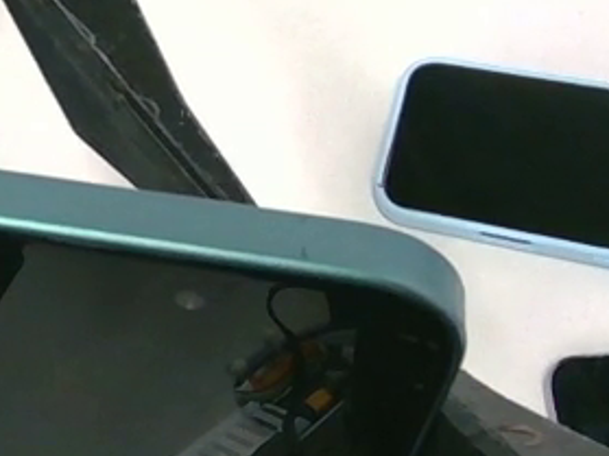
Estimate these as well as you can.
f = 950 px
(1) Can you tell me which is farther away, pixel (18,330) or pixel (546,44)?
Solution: Pixel (546,44).
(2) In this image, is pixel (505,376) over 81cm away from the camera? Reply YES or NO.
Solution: NO.
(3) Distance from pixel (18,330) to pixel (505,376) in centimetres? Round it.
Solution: Around 29cm.
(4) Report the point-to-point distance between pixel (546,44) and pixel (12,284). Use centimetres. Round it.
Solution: Around 37cm.
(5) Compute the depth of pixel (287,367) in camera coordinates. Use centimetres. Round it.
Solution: Around 11cm.
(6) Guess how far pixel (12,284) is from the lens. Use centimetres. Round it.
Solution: Around 10cm.
